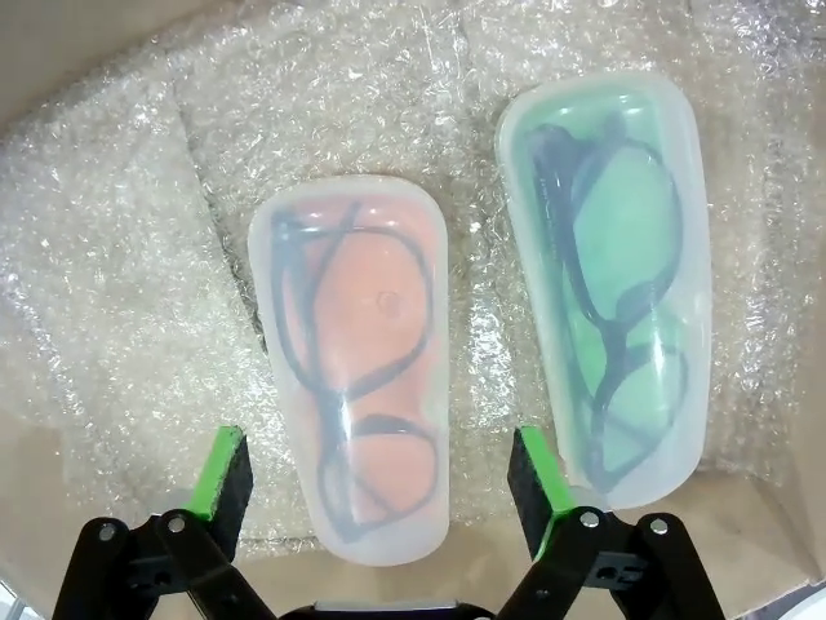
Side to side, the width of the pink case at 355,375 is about 7cm.
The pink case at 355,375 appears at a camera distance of 17cm.
